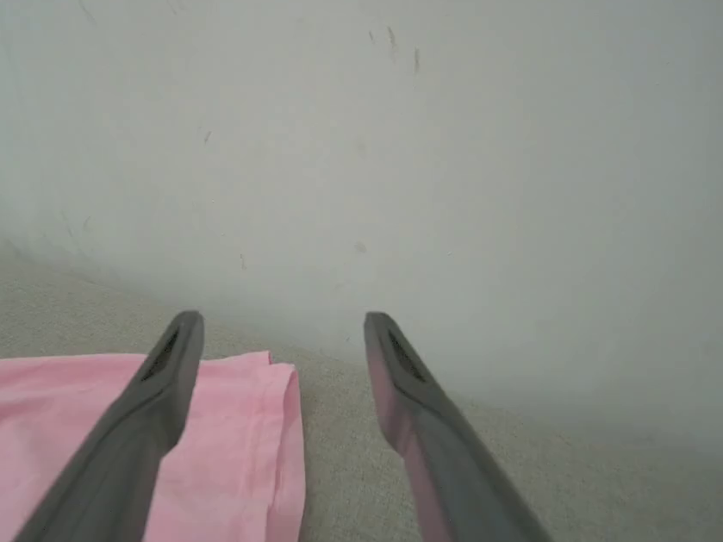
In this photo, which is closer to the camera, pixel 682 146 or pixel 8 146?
pixel 682 146

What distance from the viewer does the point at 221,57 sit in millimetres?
322

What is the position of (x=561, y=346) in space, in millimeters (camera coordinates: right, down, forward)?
(160, 62, 376)

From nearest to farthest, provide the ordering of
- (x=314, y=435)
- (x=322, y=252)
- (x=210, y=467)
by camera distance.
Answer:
1. (x=210, y=467)
2. (x=314, y=435)
3. (x=322, y=252)

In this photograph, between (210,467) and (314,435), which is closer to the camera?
(210,467)

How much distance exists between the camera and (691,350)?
13.72 inches

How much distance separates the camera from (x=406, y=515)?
0.234 m

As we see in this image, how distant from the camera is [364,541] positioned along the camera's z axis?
217 millimetres

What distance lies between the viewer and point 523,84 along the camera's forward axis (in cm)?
28.7

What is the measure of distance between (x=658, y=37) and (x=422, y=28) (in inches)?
5.13

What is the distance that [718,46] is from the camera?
0.255 m

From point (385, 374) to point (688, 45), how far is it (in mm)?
281

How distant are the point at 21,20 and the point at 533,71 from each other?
0.445 m

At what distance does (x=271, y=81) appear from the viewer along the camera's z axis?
32.2cm

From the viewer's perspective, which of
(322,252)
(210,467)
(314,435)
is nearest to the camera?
(210,467)

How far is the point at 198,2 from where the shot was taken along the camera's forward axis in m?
0.305

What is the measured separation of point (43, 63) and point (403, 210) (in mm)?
376

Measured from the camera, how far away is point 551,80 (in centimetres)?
28.2

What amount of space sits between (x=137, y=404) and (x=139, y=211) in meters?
0.417

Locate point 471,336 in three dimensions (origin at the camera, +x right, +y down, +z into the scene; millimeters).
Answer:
(94, 58, 395)

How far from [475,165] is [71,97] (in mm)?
382

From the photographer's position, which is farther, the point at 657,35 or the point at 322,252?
the point at 322,252

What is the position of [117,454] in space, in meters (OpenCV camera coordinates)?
(-0.040, 0.031, 0.064)
